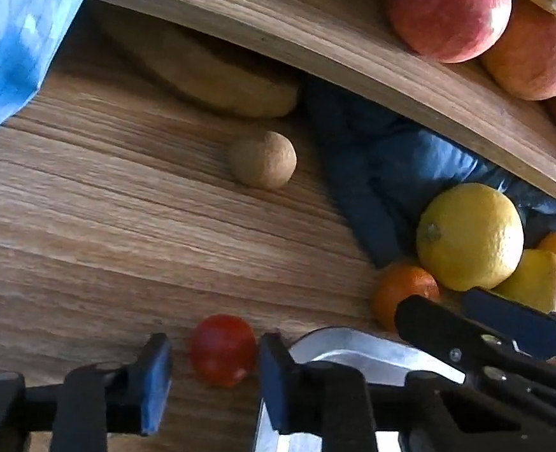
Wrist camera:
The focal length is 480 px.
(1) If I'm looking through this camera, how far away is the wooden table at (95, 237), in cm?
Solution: I'd estimate 16.9 cm.
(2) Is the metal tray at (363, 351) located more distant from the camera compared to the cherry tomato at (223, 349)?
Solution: yes
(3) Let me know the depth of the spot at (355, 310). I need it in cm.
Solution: Looks like 21.5 cm.
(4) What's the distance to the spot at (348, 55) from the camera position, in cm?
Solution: About 18.1 cm.
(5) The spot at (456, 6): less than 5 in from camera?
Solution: no
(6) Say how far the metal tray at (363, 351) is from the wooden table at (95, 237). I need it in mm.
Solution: Approximately 116 mm.
